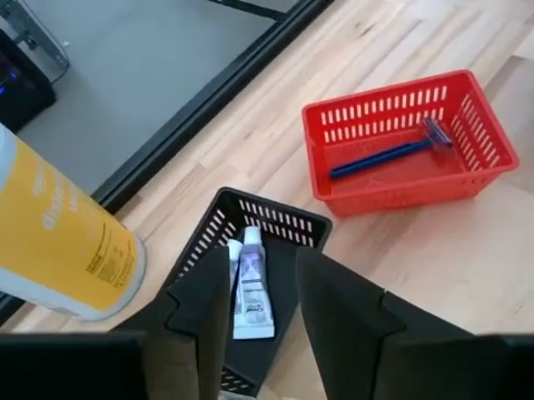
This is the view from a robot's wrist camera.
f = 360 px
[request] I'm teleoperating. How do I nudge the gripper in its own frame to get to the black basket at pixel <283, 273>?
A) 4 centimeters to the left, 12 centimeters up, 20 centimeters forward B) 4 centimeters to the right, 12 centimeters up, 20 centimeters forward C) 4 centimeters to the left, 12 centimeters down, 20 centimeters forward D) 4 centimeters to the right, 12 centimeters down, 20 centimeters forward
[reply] D
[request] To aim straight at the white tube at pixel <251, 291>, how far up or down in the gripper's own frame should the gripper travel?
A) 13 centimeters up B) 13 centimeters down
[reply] B
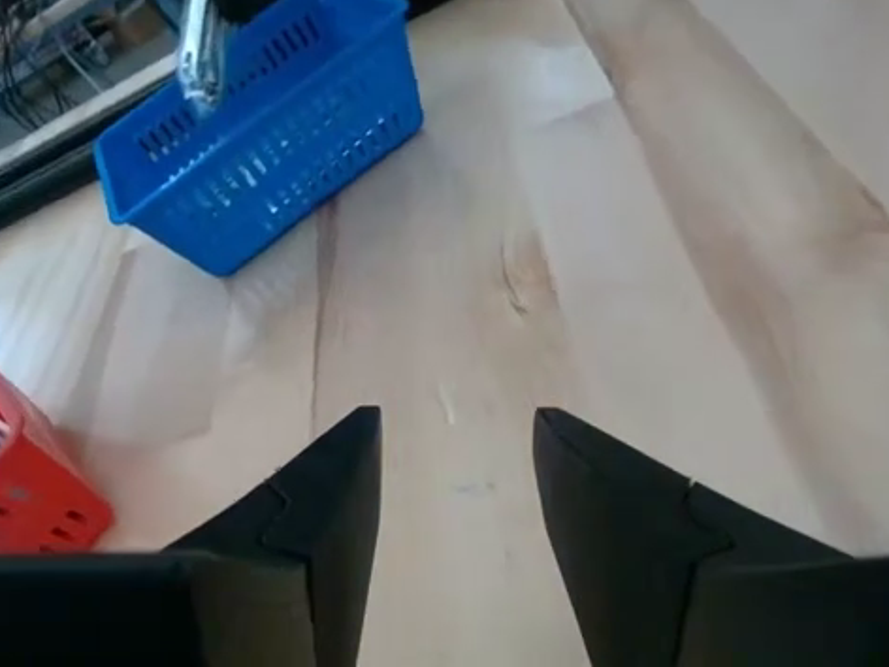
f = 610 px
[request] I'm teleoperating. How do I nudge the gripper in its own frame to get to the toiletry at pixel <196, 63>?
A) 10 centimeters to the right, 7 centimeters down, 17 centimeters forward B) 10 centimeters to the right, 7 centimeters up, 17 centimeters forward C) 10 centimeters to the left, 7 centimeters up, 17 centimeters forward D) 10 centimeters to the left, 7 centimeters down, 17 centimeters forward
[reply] C
